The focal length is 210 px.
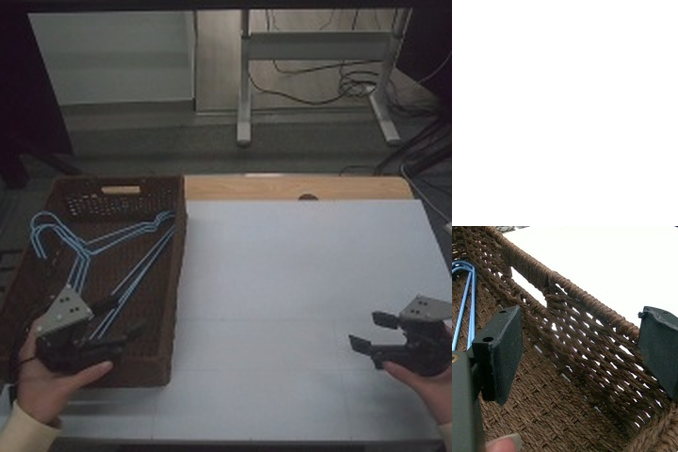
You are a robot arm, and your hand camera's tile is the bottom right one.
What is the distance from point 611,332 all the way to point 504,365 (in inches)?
3.54

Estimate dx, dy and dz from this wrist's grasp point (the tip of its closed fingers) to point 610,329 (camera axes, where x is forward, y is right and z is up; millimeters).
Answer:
(44, 28, 2)

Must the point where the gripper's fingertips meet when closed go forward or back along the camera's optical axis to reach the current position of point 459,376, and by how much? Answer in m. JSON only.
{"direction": "back", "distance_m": 0.040}

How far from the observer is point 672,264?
426 millimetres

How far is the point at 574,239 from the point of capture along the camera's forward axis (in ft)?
1.548

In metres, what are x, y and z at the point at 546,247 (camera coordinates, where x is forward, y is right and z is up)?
(0.439, -0.039, 0.195)

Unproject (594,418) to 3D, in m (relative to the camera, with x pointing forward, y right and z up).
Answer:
(0.209, 0.031, -0.082)

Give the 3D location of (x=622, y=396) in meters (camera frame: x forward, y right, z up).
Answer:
(0.172, 0.049, -0.048)

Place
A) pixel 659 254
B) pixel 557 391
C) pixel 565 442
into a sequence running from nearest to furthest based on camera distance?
1. pixel 565 442
2. pixel 557 391
3. pixel 659 254

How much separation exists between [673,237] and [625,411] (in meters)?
0.508

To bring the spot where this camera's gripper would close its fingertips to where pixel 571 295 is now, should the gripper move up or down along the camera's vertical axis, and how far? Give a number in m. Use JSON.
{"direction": "up", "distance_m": 0.032}

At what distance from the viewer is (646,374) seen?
14.2 centimetres

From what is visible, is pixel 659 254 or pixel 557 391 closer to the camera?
pixel 557 391

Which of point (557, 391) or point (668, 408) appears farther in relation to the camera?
point (557, 391)

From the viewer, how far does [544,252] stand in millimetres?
429

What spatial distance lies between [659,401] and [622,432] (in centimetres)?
7.7

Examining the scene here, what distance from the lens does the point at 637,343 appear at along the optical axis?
0.447 ft

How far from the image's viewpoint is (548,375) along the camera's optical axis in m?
0.239

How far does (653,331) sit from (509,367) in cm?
7.1

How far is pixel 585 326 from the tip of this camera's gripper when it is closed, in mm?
69

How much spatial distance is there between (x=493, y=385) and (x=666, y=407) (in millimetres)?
113

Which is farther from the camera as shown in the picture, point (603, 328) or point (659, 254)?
point (659, 254)

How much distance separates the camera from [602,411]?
0.213m

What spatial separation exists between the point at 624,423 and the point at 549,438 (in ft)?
0.240

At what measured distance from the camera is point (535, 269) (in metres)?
0.196

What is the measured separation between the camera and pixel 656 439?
3.94 inches

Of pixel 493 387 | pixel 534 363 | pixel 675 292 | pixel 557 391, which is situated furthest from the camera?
pixel 675 292
